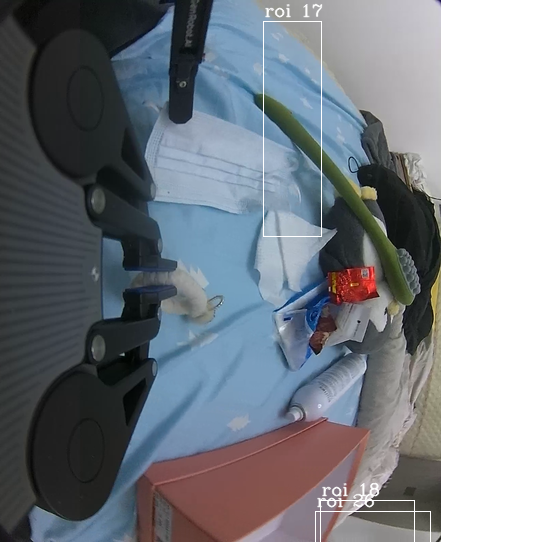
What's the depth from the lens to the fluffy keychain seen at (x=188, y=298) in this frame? 15.5 cm.
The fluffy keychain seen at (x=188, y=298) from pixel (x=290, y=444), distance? 26.4 cm.
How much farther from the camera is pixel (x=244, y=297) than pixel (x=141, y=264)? 18.5 cm.
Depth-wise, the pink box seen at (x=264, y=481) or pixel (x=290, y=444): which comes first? The pink box seen at (x=264, y=481).
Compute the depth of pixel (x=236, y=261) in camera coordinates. 27.3 cm.
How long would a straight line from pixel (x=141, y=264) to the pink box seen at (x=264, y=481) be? 23.2 cm.
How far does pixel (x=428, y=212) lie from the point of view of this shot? 58.1 cm.
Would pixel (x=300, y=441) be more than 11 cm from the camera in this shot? Yes.
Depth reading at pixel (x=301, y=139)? 32.0 cm.
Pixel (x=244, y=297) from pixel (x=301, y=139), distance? 24.3 cm.
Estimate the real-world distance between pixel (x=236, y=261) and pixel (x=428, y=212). 70.0 cm.
